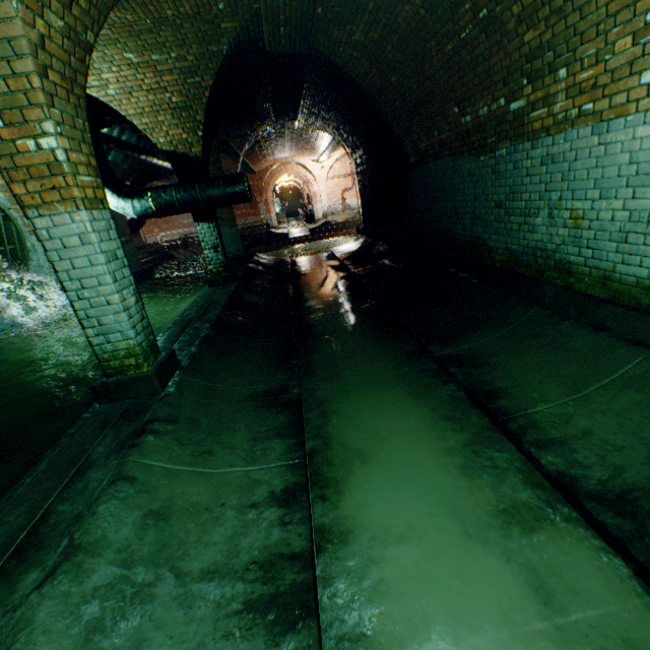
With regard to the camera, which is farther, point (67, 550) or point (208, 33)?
point (208, 33)

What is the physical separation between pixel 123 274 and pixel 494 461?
369cm

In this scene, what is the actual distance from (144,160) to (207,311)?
24.7 feet

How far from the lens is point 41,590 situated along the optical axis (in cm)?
162

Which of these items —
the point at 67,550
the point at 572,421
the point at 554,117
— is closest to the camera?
the point at 67,550

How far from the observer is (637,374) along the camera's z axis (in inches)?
102

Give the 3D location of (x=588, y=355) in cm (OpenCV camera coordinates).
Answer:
(241, 28, 297)

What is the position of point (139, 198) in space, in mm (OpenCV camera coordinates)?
(-3859, -2632, 6766)

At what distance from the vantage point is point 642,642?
4.77ft

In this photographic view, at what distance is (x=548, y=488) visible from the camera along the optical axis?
87.0 inches

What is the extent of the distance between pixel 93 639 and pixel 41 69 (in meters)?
3.58

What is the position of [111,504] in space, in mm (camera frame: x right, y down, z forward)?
(-1375, 1153, 2090)

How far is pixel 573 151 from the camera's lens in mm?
3193

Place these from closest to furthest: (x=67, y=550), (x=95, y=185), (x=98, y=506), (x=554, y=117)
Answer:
(x=67, y=550), (x=98, y=506), (x=95, y=185), (x=554, y=117)

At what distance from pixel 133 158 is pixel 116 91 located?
4361mm

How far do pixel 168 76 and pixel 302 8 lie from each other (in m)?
2.59

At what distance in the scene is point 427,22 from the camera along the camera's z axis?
4.44 m

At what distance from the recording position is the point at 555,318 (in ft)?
11.6

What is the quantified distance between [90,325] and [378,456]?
291 cm

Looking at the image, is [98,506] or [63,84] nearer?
[98,506]

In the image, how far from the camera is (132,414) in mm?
3023

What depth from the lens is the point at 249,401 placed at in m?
3.48

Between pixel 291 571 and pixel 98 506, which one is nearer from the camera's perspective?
pixel 291 571
